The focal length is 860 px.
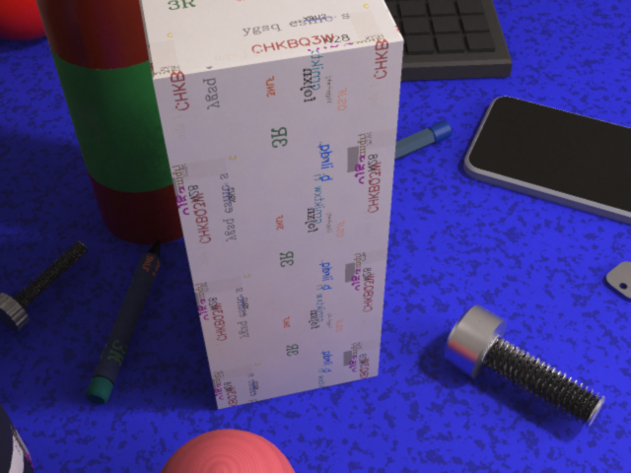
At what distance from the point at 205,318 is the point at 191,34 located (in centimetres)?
12.0

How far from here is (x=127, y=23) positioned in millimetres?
348

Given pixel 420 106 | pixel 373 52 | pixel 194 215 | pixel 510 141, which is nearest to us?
pixel 373 52

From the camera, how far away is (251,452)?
313 mm

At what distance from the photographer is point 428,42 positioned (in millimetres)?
532

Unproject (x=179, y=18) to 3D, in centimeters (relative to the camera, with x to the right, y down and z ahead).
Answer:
(-4.1, -6.7, 26.1)

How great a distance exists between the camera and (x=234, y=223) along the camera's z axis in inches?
11.62

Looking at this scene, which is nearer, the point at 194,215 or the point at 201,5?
the point at 201,5

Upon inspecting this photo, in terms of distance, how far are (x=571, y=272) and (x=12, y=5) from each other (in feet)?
1.194

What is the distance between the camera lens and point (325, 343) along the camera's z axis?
1.194 ft

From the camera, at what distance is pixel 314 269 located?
1.064 ft

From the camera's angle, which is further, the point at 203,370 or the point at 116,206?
the point at 116,206

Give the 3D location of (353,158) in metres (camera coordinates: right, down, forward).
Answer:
(0.013, -0.026, 0.285)

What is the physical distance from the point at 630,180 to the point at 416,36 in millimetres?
161

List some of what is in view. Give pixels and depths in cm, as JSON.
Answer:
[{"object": "pen", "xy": [124, 327], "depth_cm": 40.3}, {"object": "box", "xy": [281, 180], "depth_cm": 28.5}, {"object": "bolt", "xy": [36, 287], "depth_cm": 41.6}]

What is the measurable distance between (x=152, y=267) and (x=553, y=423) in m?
0.205

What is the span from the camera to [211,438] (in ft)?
1.048

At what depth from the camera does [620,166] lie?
471 millimetres
